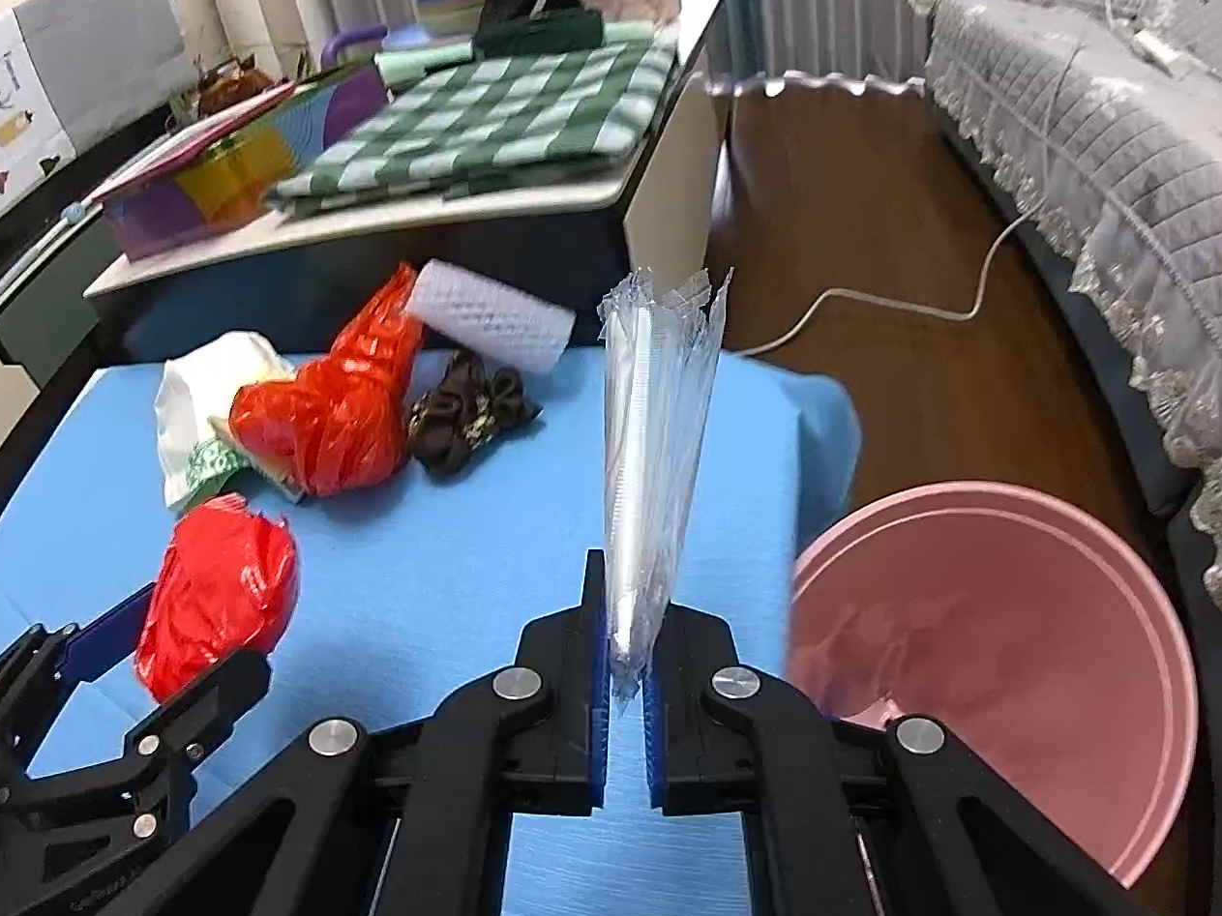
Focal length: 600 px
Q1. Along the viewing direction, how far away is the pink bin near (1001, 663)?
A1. 331 millimeters

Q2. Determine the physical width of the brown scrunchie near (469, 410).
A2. 44 millimeters

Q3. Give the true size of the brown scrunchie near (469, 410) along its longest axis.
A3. 71 millimeters

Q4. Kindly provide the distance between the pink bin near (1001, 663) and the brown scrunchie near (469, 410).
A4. 387 millimeters

